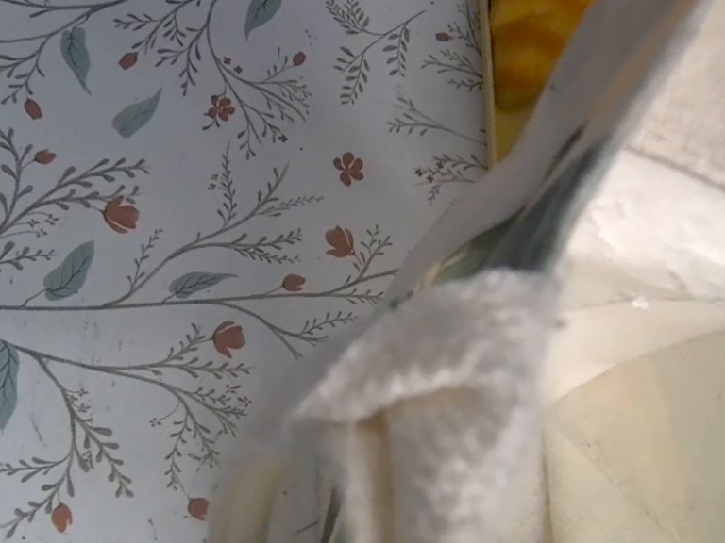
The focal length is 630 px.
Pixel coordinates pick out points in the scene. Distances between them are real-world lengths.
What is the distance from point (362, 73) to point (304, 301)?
129 mm

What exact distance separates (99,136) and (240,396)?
0.136 meters

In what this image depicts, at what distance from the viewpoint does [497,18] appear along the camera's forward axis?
37.7cm

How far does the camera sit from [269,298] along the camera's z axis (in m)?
0.308

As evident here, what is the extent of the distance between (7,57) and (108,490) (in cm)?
19.9

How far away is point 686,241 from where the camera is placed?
3.89 inches

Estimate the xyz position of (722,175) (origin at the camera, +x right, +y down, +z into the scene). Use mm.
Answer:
(49, -11, 91)

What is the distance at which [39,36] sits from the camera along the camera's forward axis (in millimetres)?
326

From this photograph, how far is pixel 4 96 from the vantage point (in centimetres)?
31.0

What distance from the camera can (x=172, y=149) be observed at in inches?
12.71

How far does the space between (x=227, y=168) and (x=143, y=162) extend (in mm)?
40

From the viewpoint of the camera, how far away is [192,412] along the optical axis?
0.916 feet

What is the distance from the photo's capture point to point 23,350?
10.65 inches

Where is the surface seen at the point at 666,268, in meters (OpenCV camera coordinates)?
(0.049, 0.000, 0.104)

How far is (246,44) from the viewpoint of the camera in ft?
1.166

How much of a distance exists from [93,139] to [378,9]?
173 millimetres

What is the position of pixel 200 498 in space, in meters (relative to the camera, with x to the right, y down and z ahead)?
(-0.072, 0.094, 0.267)
